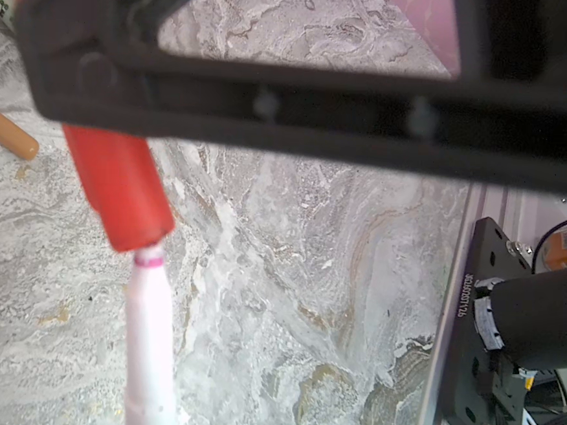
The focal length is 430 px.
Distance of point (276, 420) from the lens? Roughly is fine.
23 centimeters

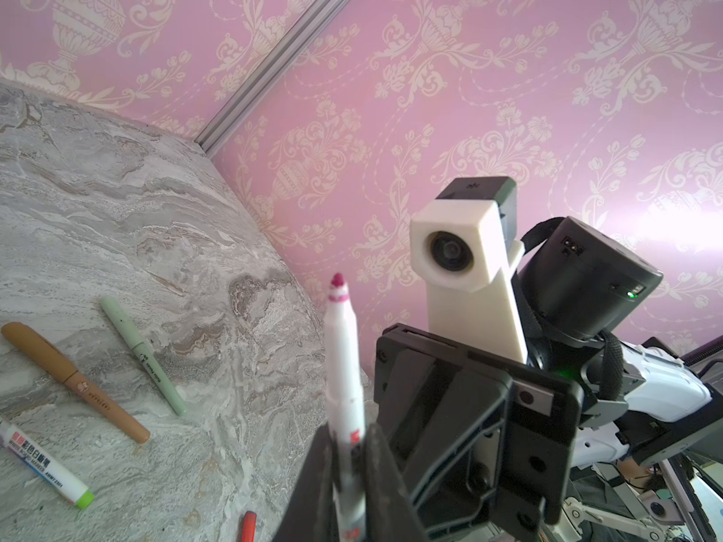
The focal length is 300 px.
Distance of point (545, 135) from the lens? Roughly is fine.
63 centimeters

